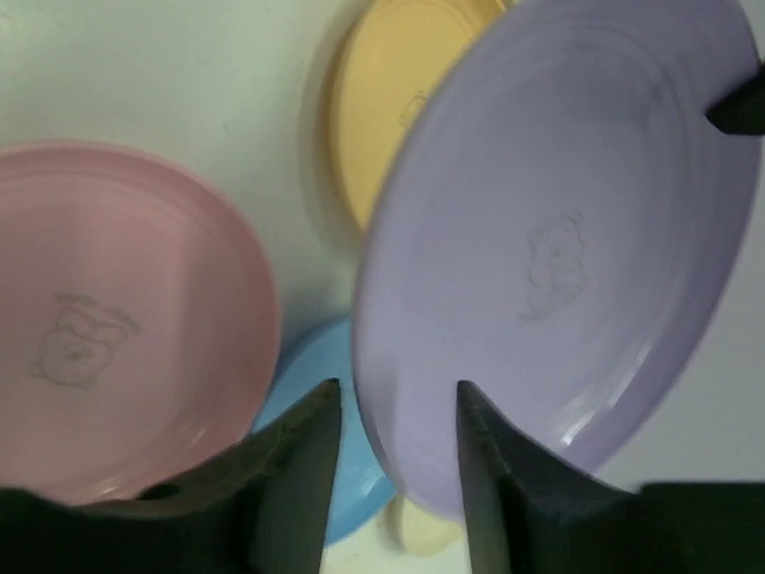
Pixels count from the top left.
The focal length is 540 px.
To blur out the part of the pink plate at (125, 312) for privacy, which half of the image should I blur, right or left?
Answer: Left.
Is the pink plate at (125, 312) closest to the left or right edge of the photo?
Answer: Left.
